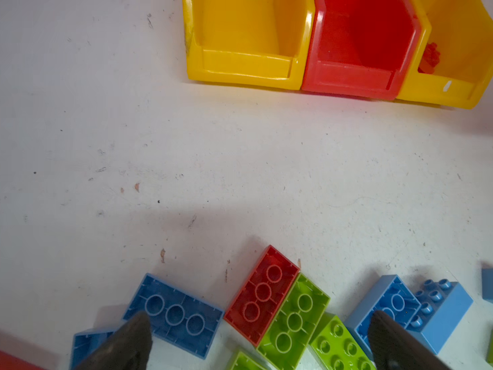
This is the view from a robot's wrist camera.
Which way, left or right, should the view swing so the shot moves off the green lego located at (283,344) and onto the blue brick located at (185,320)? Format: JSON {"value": "left"}
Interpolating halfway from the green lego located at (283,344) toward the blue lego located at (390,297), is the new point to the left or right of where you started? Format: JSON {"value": "right"}
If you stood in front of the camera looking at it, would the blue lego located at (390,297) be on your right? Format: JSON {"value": "no"}
